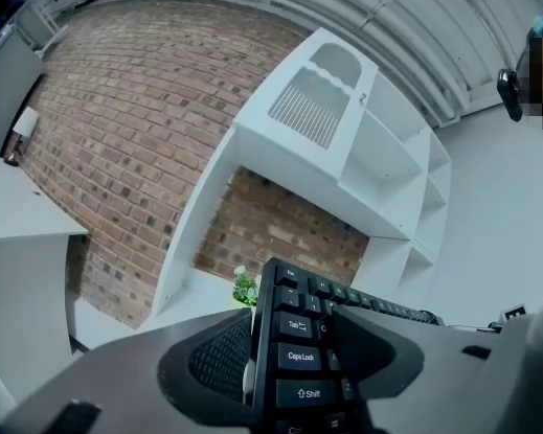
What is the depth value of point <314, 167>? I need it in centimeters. It's about 38.6cm away.
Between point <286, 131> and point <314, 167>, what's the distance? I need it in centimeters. The distance is about 11.5cm.
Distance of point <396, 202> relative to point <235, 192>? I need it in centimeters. Somewhere around 71.9cm.
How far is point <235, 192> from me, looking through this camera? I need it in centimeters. Maybe 65.7cm.
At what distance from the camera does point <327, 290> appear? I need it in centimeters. Looks like 10.5cm.
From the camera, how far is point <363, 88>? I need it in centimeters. Estimated at 42.2cm.
